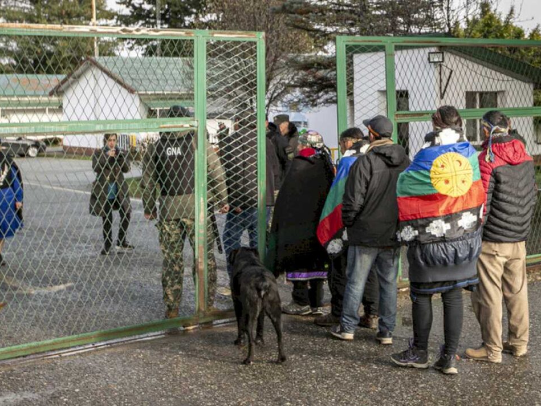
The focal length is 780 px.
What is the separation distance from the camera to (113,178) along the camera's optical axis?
10371mm

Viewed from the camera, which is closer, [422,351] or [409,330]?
[422,351]

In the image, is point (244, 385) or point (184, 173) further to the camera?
point (184, 173)

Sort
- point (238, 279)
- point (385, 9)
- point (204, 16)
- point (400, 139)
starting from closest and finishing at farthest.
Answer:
point (238, 279) → point (400, 139) → point (385, 9) → point (204, 16)

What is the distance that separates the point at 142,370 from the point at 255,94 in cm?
251

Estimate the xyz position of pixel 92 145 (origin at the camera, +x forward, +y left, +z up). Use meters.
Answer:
(8.79, 2.00, 0.65)

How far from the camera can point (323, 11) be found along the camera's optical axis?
990 inches

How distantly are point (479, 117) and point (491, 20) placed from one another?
1716cm

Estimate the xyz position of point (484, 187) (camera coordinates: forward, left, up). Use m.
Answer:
(5.42, -1.49, 0.11)

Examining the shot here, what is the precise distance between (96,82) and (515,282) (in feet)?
13.0

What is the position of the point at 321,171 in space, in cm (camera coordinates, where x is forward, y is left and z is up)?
(660, -43, 27)

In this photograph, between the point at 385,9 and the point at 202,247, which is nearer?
the point at 202,247

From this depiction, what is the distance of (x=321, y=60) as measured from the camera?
1002 inches

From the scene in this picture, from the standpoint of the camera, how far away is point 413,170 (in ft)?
17.0

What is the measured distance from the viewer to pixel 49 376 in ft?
17.4

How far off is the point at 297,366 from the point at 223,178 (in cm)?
188

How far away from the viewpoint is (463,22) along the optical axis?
70.8ft

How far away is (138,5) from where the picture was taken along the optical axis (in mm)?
51578

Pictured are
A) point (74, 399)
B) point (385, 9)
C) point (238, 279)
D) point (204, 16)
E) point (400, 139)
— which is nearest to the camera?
point (74, 399)

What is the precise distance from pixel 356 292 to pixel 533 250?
477 centimetres

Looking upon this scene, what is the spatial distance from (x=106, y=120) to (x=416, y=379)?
9.25 ft

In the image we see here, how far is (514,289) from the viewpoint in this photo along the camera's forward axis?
570 centimetres

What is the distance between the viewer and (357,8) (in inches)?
920
